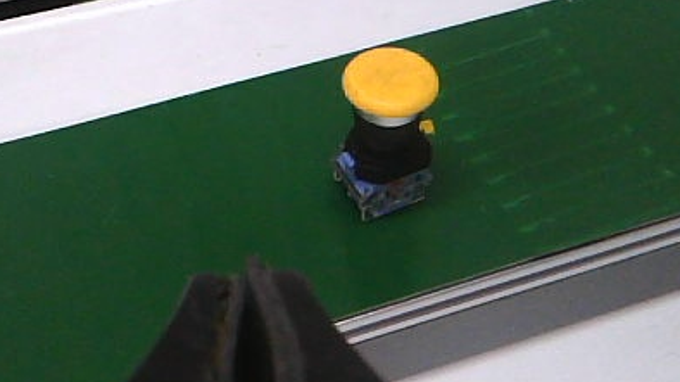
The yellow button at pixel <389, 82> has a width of 36 millimeters.
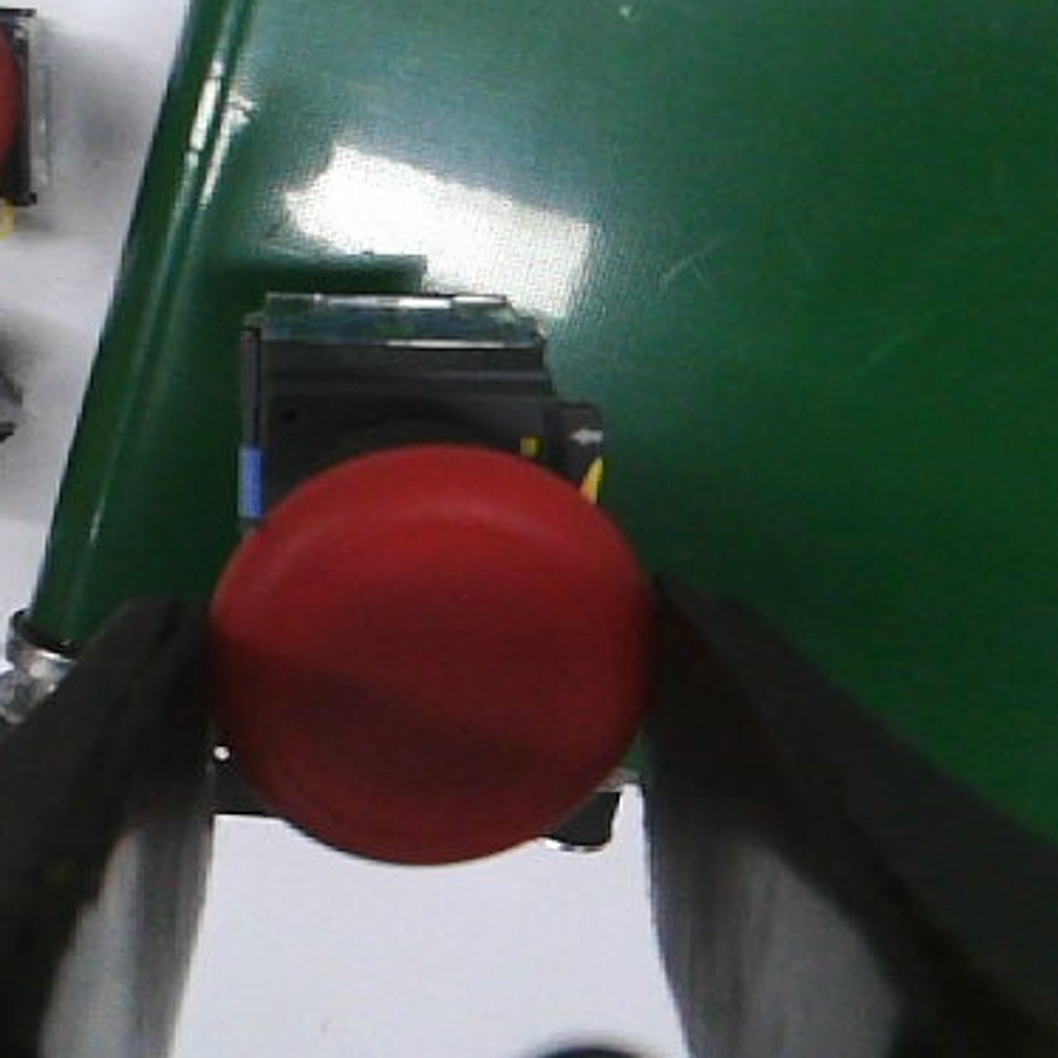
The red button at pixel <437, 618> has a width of 39 millimeters.
